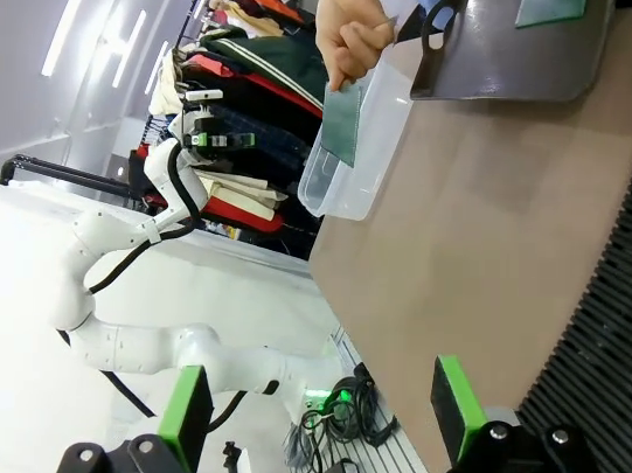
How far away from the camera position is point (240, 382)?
0.896 metres

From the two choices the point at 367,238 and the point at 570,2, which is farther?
the point at 367,238

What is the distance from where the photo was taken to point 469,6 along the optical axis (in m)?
0.610

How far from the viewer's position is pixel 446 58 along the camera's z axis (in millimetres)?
646

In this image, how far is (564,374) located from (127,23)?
209.80 inches

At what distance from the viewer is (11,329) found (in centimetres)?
177.3

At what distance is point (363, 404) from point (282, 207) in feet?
4.828

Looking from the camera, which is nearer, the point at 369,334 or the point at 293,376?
the point at 369,334

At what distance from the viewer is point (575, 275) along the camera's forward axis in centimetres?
34.8

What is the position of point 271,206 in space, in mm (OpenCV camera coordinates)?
(-223, -153, 2108)

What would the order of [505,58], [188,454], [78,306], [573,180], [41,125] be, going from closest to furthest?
[188,454]
[573,180]
[505,58]
[78,306]
[41,125]

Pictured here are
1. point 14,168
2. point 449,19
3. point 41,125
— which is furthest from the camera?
point 41,125

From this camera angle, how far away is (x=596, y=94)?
0.368 metres

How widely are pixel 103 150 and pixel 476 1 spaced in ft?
19.432

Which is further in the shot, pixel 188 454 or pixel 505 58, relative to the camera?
pixel 505 58

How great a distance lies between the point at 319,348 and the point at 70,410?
149.2 centimetres

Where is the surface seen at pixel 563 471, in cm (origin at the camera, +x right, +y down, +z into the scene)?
(6.3, 5.8, 8.1)

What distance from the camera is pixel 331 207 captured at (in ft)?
2.536

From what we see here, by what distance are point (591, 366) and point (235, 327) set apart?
1.895 meters

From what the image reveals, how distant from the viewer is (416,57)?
81.8cm

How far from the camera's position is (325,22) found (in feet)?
1.354

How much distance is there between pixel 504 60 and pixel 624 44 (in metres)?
0.185

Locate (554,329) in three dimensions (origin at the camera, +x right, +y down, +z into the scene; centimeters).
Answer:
(22.9, 8.8, 35.2)
